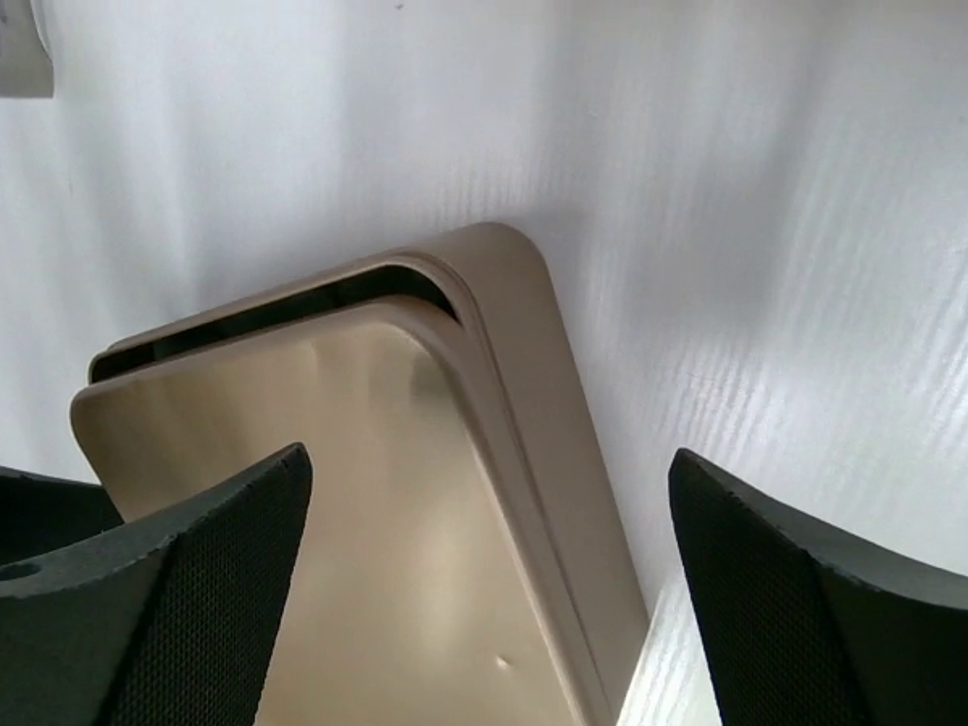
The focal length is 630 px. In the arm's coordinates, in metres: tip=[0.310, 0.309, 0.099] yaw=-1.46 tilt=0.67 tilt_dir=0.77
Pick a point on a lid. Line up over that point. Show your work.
Lid: pixel (352, 533)
Going straight down, the gripper lands at: (595, 365)
Error right in the image ~ -0.055 m
Error up in the image ~ -0.045 m
Image right, in the arm's axes = (cos(yaw), sin(yaw)) = (cos(-1.46), sin(-1.46)) = (0.111, -0.994)
Image up, in the arm's axes = (-sin(yaw), cos(yaw)) = (0.994, 0.111)
Move = error right * image right + error up * image up = -0.055 * (0.111, -0.994) + (-0.045) * (0.994, 0.111) = (-0.051, 0.050) m
New position = tip + move = (0.310, 0.309) + (-0.051, 0.050) = (0.259, 0.359) m
Length of the move = sqrt((-0.051)**2 + 0.050**2) = 0.071 m
Lined up before the move (within 0.02 m)? 0.071 >= 0.02, so no
